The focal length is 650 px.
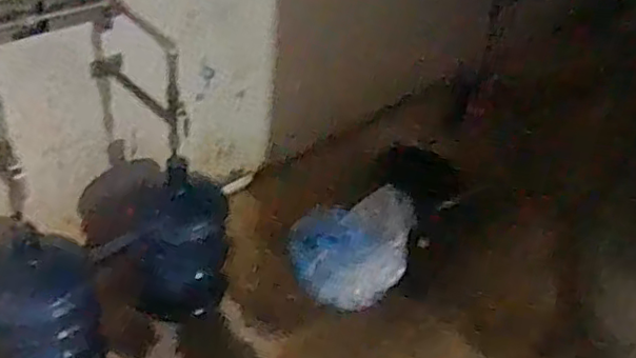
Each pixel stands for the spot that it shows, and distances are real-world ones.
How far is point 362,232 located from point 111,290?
2.353ft

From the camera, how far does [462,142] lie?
2246 mm

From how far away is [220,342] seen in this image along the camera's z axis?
1.779 metres

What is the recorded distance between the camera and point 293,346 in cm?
179.7

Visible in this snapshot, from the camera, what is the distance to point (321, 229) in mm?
1981

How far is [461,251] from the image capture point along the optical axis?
2.158 metres

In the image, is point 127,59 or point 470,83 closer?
point 127,59

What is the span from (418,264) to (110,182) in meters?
1.042

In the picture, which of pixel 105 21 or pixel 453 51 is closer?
pixel 105 21

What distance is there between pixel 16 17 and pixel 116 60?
1.003 feet

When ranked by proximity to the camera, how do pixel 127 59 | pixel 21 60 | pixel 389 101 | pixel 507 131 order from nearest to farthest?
pixel 21 60 < pixel 127 59 < pixel 507 131 < pixel 389 101

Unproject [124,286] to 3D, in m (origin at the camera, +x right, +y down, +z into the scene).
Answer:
(-0.508, 0.284, 1.710)

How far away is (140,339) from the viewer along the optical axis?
1720mm

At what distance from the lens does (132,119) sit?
70.44 inches

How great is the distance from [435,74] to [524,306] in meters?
0.842

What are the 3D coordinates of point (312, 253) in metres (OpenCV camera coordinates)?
(-0.018, 0.224, 1.967)

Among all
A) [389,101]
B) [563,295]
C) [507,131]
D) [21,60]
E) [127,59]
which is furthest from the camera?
[389,101]

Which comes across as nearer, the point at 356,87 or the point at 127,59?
the point at 127,59

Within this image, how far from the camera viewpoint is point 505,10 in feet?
6.948

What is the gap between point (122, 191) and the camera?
6.139 feet

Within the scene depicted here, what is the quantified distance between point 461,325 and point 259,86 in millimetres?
966

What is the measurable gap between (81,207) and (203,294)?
0.417 metres

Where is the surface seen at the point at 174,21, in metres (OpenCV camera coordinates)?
(-0.383, -0.419, 1.732)
